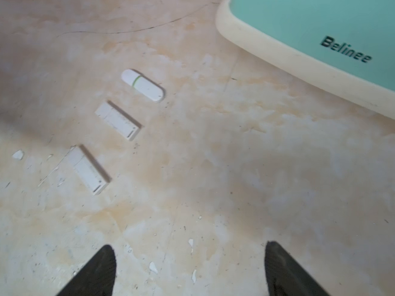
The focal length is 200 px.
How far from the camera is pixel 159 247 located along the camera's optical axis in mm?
208

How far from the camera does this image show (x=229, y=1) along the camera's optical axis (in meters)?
0.229

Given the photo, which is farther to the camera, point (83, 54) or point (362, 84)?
point (83, 54)

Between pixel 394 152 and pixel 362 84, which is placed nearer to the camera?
pixel 362 84

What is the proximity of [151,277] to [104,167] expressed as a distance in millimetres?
119

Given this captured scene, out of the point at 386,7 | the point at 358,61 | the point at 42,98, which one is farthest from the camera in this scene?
the point at 42,98

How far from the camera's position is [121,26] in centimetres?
27.0

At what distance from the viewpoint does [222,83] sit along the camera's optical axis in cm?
25.0

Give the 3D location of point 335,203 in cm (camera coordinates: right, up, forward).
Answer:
(14.1, -5.3, 21.7)

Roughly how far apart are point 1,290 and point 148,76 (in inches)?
10.35

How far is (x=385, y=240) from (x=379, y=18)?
0.190 metres

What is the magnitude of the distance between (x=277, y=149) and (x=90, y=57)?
0.262 m

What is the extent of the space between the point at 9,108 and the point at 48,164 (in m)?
0.094

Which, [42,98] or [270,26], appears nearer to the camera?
[270,26]

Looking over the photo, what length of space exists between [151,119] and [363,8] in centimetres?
21.2

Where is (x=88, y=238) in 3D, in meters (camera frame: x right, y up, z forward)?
(-0.115, -0.089, 0.210)

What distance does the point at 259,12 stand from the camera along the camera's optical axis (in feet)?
0.669

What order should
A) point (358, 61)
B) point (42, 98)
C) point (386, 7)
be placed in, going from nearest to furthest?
point (386, 7) → point (358, 61) → point (42, 98)

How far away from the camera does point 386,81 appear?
19.5cm

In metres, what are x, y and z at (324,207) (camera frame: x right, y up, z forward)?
(0.130, -0.057, 0.217)

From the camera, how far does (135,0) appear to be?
0.921ft

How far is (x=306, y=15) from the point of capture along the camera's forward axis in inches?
7.20

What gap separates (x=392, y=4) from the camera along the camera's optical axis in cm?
14.8
